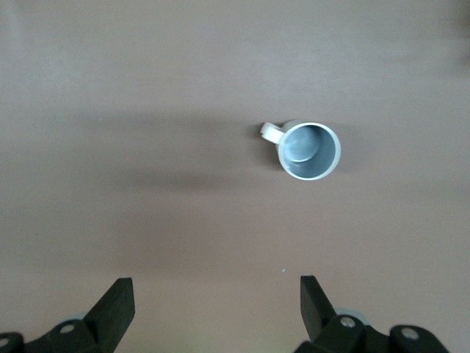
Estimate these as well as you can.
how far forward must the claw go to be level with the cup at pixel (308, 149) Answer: 330 mm
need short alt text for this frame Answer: Mug on a plain surface below an open gripper
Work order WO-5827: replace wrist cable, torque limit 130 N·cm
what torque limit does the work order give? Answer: The work order gives a torque limit of 130 N·cm.
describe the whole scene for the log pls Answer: A single mug lies on a plain, smooth greyish-beige surface, white outside with a pale blue interior. Two black gripper fingers poke in from the bottom corners, and soft shadows fall across the surface. Nothing is being held.
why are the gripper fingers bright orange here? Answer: They're black, not orange.
